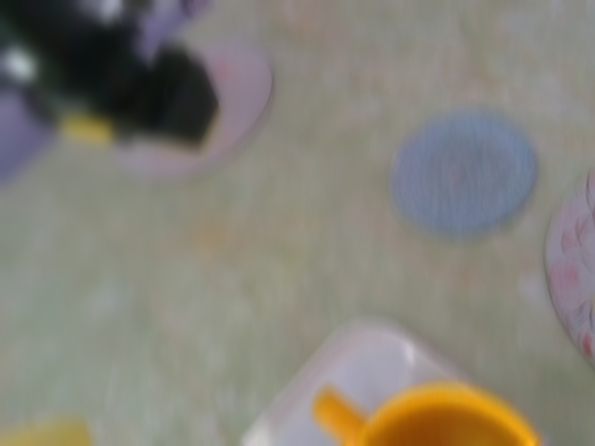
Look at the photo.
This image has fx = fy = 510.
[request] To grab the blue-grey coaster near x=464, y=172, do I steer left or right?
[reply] Confirmed: right.
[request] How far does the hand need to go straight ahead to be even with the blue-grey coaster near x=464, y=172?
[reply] 0.290 meters along the approach axis.
